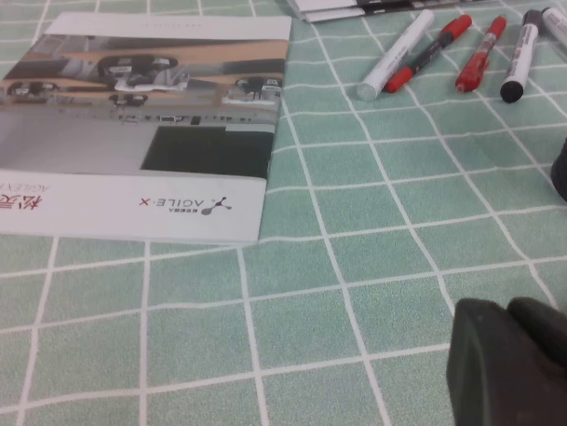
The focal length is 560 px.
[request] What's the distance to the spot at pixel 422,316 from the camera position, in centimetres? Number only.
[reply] 26.7
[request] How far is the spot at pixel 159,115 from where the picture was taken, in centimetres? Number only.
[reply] 39.6
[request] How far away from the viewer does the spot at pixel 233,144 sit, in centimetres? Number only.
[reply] 36.9
